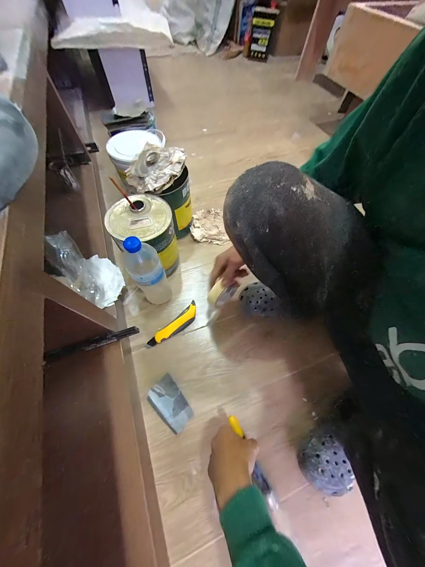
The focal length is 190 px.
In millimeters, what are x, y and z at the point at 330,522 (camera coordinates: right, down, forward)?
(250, 506, 394)

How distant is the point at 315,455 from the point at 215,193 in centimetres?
92.4

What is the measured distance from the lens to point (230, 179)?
0.908m

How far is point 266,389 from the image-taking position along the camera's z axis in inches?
19.36

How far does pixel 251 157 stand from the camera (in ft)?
3.227

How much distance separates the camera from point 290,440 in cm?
44.1

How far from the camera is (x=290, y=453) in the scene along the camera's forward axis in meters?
0.426

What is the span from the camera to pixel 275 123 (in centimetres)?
113.6

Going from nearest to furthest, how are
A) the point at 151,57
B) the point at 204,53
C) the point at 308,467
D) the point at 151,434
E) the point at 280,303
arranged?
1. the point at 308,467
2. the point at 151,434
3. the point at 280,303
4. the point at 151,57
5. the point at 204,53

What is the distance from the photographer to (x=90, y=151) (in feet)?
2.569

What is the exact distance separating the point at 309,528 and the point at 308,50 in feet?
8.275

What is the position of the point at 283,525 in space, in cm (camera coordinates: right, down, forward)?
(14.5, 49.2, 37.9)

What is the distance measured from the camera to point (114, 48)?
889mm

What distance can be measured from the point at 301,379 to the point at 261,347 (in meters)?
0.131

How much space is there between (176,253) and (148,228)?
0.669ft

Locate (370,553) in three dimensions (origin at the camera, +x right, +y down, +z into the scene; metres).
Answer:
(0.318, 0.543, 0.375)

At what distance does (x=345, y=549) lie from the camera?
37.6 cm

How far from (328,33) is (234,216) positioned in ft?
7.229

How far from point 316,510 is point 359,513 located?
97 mm

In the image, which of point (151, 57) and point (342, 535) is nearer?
point (342, 535)

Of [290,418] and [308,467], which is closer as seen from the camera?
[308,467]

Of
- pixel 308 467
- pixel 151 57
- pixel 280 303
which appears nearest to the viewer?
pixel 308 467
